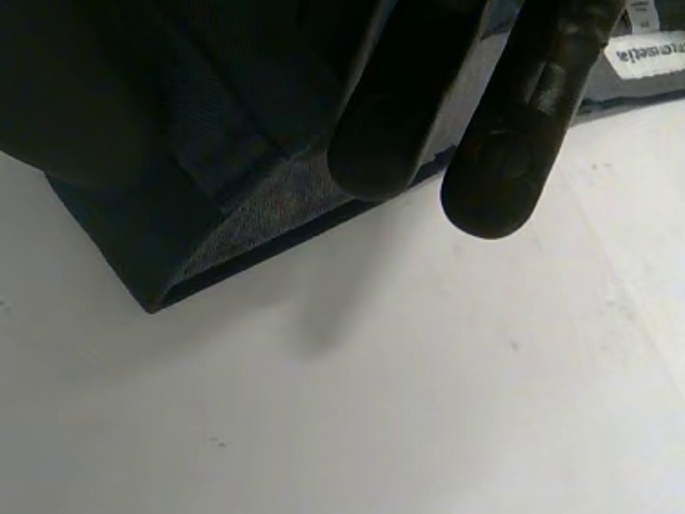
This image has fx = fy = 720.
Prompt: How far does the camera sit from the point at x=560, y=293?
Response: The camera is 20.7 centimetres from the point at x=560, y=293.

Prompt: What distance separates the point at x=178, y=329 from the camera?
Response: Depth: 13.9 centimetres.

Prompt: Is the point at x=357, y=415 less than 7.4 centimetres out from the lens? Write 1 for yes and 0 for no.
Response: 0

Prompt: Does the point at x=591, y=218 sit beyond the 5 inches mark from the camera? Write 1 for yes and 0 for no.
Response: 1

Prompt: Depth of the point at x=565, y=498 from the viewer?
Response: It's roughly 18.2 centimetres from the lens.

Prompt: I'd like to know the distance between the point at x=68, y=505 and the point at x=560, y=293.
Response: Around 14.2 centimetres, point to point.

